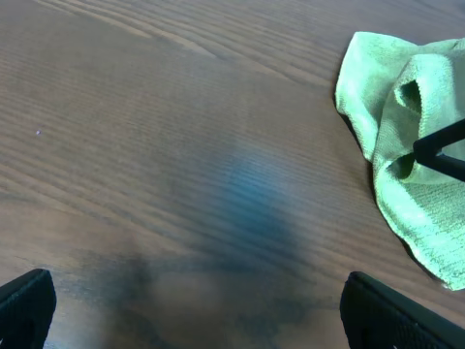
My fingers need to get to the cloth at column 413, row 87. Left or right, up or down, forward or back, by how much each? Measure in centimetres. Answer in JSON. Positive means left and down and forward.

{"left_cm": -16.7, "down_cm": -2.7, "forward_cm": 17.3}

